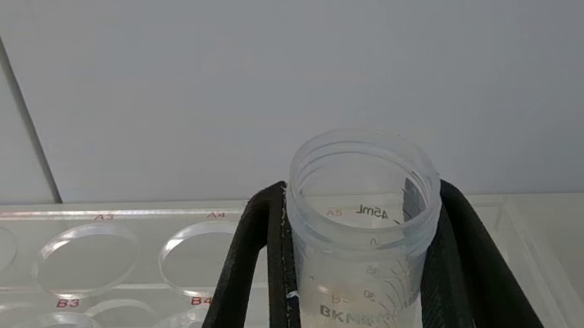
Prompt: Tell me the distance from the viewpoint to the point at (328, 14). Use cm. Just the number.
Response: 24.0

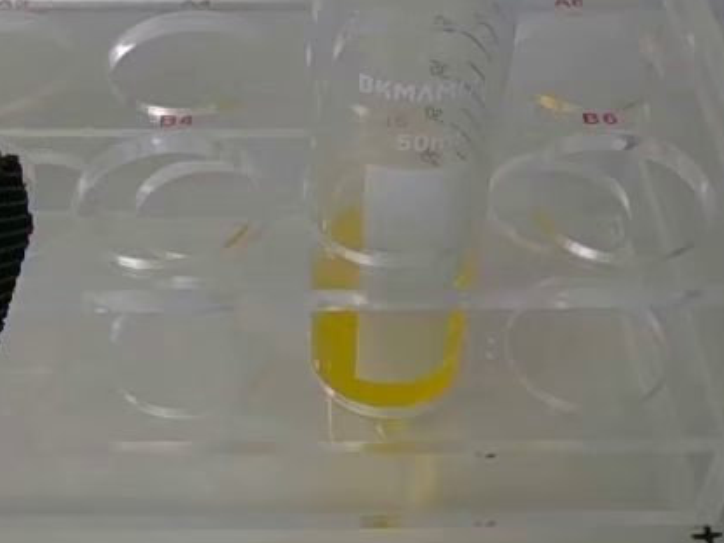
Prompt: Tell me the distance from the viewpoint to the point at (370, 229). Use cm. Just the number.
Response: 17.0

